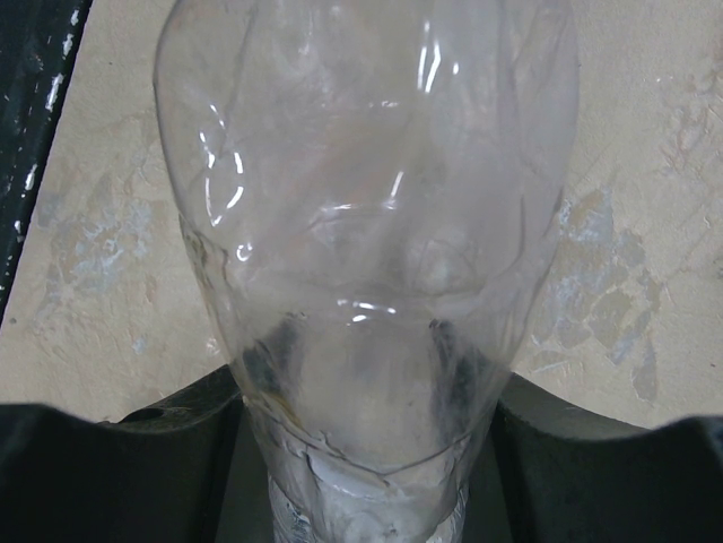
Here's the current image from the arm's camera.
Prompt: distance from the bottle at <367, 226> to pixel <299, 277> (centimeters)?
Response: 4.4 centimeters

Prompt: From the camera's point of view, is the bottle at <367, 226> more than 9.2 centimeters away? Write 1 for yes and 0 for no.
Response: 1

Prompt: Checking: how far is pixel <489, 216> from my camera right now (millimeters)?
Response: 225 millimeters

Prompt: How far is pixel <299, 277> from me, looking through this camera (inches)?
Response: 9.1 inches

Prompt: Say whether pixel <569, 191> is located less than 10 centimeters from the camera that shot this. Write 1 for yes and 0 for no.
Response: 0

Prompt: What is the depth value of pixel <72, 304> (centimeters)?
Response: 22.9 centimeters

